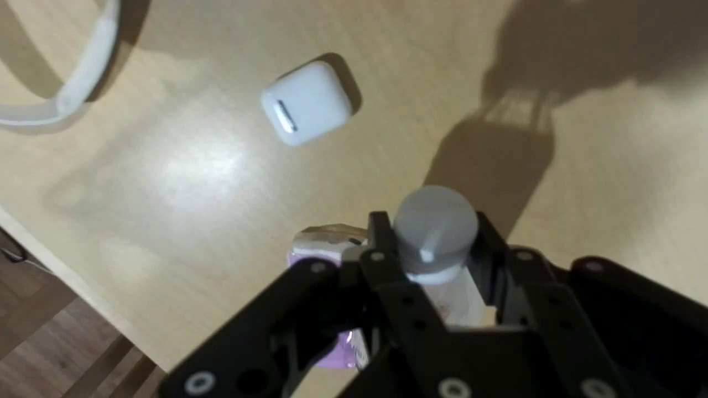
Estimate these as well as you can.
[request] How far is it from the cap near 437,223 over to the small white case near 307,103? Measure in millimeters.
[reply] 137 millimeters
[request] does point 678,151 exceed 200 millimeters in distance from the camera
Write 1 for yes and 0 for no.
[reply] 1
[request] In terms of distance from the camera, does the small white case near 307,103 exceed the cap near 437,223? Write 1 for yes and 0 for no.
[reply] 1
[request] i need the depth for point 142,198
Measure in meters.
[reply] 0.313 meters
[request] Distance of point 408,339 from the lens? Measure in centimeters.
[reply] 8.4 centimeters
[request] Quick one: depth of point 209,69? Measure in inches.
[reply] 10.8 inches
